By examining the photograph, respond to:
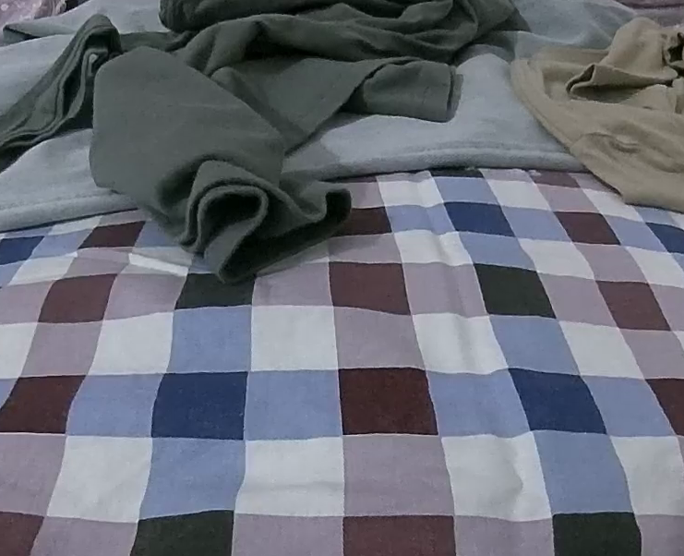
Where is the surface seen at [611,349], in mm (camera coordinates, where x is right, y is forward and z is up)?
(87, 168, -18)

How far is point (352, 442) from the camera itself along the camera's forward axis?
0.438 ft

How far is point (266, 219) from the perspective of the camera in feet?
0.618

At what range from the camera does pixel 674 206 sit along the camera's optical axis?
0.845ft

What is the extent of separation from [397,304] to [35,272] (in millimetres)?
135

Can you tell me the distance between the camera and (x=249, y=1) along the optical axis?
1.192 feet

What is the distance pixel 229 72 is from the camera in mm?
300

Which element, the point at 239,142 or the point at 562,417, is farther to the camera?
the point at 239,142

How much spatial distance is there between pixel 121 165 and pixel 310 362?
129mm

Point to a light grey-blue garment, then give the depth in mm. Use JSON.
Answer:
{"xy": [406, 140], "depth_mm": 277}

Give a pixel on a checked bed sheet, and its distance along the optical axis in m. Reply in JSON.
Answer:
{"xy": [277, 441], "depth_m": 0.133}

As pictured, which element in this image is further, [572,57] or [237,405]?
[572,57]

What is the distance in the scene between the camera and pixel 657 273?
208 mm

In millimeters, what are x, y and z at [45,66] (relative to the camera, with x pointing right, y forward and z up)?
(-201, 350, 165)

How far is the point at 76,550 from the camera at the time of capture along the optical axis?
0.104 m

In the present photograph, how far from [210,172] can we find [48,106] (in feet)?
0.655

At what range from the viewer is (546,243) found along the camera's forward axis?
21.4cm

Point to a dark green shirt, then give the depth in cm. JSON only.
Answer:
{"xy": [258, 71], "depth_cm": 31.4}

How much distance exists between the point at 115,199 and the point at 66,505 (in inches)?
6.06

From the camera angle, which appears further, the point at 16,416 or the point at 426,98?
the point at 426,98
